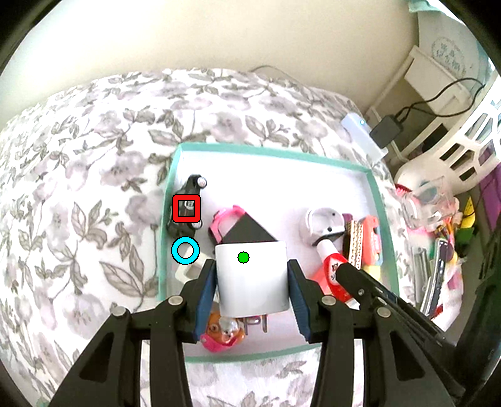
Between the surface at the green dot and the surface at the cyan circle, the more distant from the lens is the surface at the cyan circle.
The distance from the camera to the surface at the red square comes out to 18 centimeters.
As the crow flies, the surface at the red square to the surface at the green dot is 10 centimeters.
